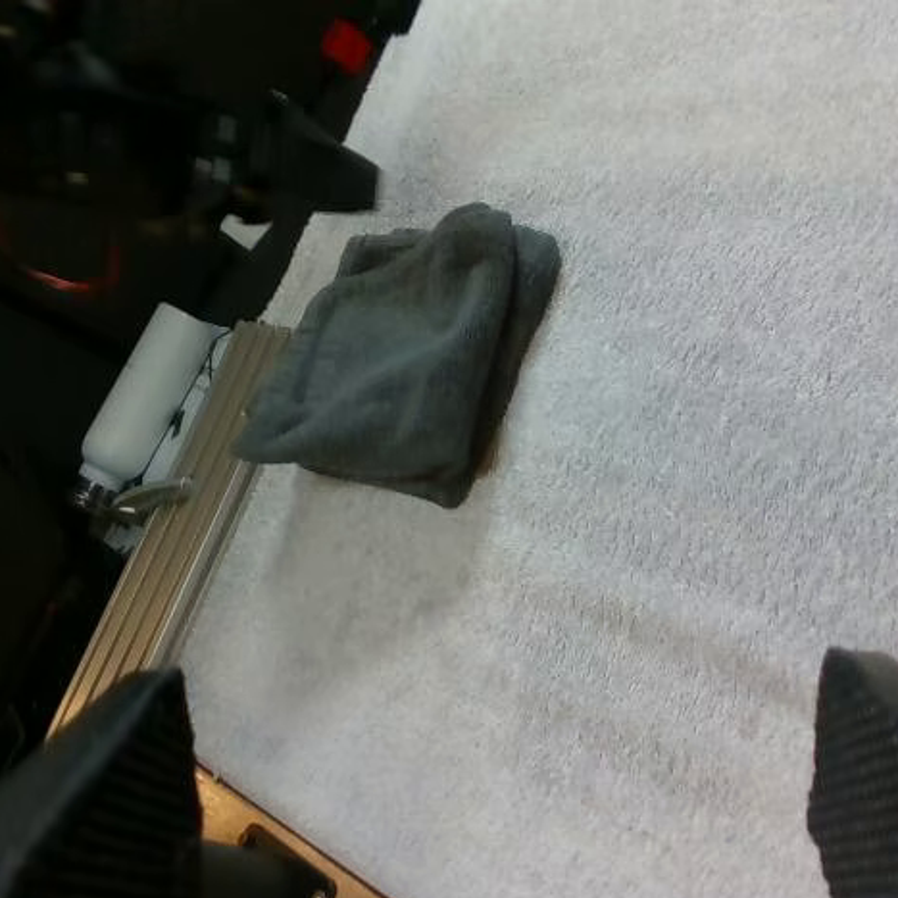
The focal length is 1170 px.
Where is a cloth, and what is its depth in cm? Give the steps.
Pixel: (391, 385)
Edge pixels: (348, 478), (464, 207)
Span in the image = √((464 - 348)² + (478 - 207)²) = 295 px
Real span ≈ 15.5 cm
Depth = focal length · real span / span in the image = 1170 · 15.5 / 295 = 61.5 cm
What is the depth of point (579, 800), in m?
0.477
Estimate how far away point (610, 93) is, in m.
0.637
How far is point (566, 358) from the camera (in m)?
0.581
